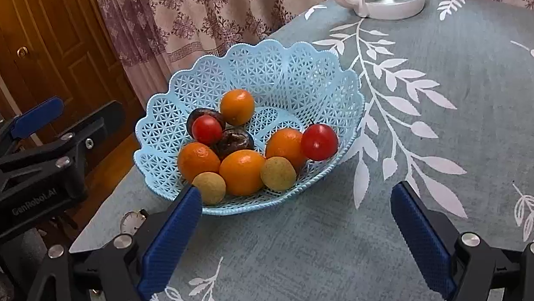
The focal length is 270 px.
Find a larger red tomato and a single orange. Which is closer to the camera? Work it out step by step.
Larger red tomato: pixel (320, 142), depth ≈ 20.2 cm
Single orange: pixel (237, 106), depth ≈ 27.0 cm
Compare the depths: 20.2 < 27.0
Answer: larger red tomato
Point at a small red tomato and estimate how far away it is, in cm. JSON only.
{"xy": [207, 129], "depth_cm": 22.7}
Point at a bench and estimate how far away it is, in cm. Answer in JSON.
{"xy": [493, 173], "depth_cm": 18.0}
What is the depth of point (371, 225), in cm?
18.2
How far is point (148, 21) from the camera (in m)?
1.213
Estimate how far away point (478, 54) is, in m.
0.297
